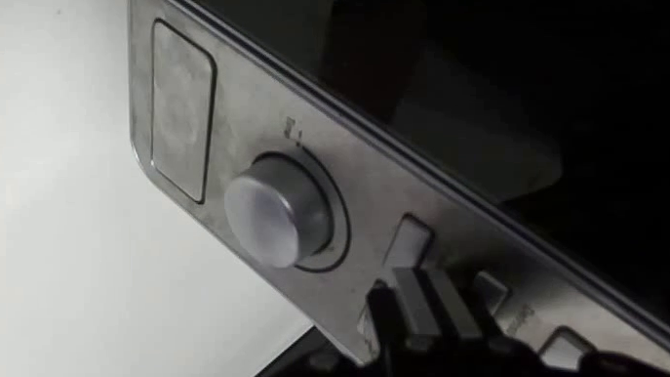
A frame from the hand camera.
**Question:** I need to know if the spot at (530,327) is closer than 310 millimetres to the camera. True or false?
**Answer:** true

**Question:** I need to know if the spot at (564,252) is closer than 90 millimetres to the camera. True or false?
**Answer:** false

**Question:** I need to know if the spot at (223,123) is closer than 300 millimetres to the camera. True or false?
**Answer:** true

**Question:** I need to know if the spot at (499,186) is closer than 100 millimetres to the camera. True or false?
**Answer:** false

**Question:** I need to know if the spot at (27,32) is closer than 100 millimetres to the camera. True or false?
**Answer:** false

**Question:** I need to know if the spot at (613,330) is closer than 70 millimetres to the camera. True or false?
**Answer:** false

